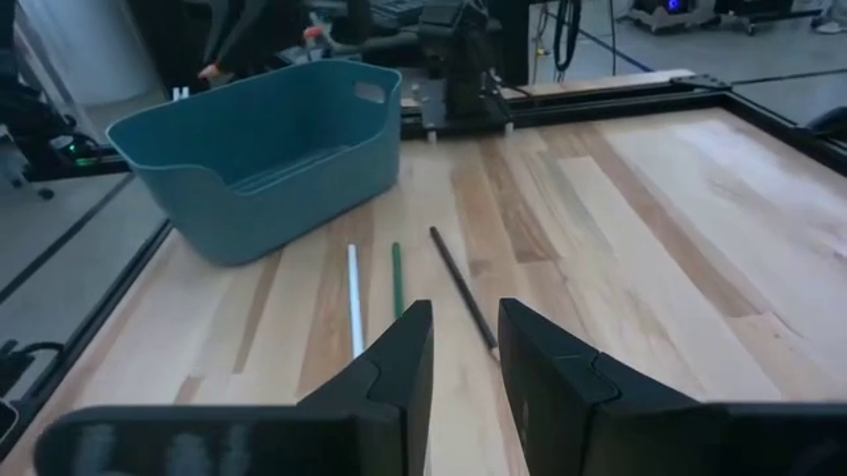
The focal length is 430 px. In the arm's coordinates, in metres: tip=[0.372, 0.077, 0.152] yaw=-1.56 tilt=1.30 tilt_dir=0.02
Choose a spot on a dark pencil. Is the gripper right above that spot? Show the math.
Dark pencil: pixel (469, 299)
Spot straight below the gripper: below the picture
Gap right in the picture ≈ 0.015 m
Gap up in the picture ≈ 0.178 m
Picture right, in the arm's axes = (cos(yaw), sin(yaw)) = (cos(-1.56), sin(-1.56)) = (0.011, -1.000)
Picture up, in the arm's axes = (-sin(yaw), cos(yaw)) = (1.000, 0.011)
Move = gap right × picture right + gap up × picture up = 0.015 × (0.011, -1.000) + 0.178 × (1.000, 0.011) = (0.178, -0.013) m
New position = tip + move = (0.372, 0.077) + (0.178, -0.013) = (0.550, 0.064) m
Length of the move = √(0.178² + (-0.013)²) = 0.178 m
Lined up (within 0.02 m)? 0.178 ≥ 0.02, so no
